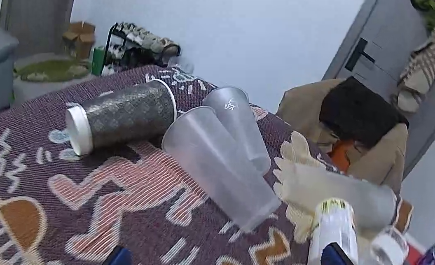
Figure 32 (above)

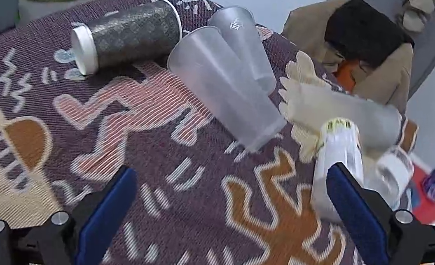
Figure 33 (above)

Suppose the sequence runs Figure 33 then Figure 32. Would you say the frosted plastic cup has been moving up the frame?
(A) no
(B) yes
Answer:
A
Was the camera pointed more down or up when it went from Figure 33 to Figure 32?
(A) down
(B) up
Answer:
B
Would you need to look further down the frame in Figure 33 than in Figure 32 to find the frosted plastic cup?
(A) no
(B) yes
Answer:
A
